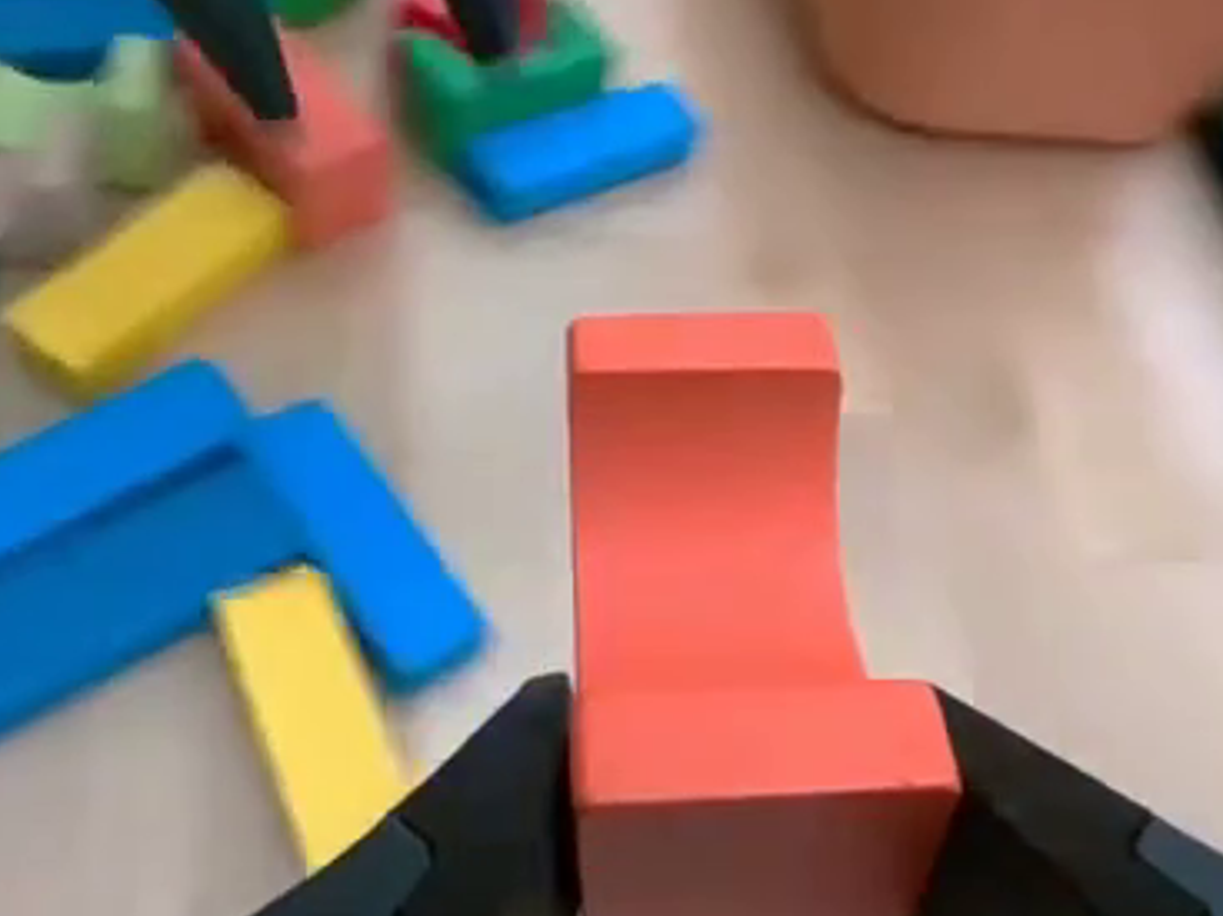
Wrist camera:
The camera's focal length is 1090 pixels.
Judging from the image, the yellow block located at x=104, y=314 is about 74 mm long.
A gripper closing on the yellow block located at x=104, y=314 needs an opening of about 29 mm.
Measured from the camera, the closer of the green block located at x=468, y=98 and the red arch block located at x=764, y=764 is the red arch block.
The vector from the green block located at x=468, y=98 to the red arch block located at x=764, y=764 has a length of 274 mm.
